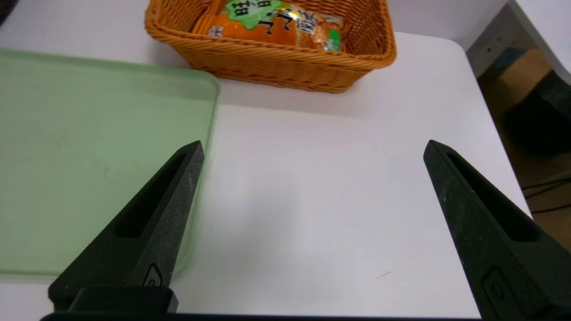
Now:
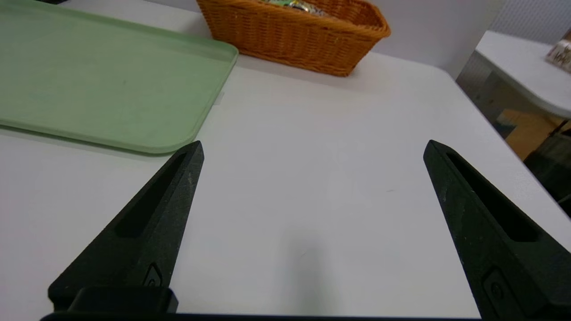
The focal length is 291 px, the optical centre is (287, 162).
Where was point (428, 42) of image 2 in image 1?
[442, 14]
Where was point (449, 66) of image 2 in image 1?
[467, 35]
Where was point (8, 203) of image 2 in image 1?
out of view
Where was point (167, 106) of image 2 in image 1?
hidden
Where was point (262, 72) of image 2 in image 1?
[251, 108]
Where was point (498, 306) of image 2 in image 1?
on the gripper
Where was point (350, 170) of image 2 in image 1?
[346, 250]
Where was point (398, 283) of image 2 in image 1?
out of view
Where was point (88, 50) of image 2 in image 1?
[60, 121]
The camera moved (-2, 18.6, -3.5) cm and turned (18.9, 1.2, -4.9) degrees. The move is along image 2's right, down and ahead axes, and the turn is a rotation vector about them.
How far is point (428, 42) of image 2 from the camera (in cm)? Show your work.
Same point in image 1: (442, 14)
Lens distortion: small
Without the rotation = (442, 14) rotated by (-18.9, -1.2, 4.9) degrees = (427, 133)
Shift in y = 133 − 42 = 91 px
Pixels from centre = 133 − 162 = -29 px
Depth = (focal length × move down − pixels from centre × move ahead) / shift = (291 × 18.6 − (-29) × (-3.5)) / 91 = (5412.6 − 101.5) / 91 = 5311.1 / 91 = 58.4 cm
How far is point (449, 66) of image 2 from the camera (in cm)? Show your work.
Same point in image 1: (467, 35)
Lens distortion: small
Without the rotation = (467, 35) rotated by (-18.9, -1.2, 4.9) degrees = (451, 153)
Shift in y = 153 − 66 = 87 px
Pixels from centre = 153 − 162 = -9 px
Depth = (focal length × move down − pixels from centre × move ahead) / shift = (291 × 18.6 − (-9) × (-3.5)) / 87 = (5412.6 − 31.5) / 87 = 5381.1 / 87 = 61.9 cm
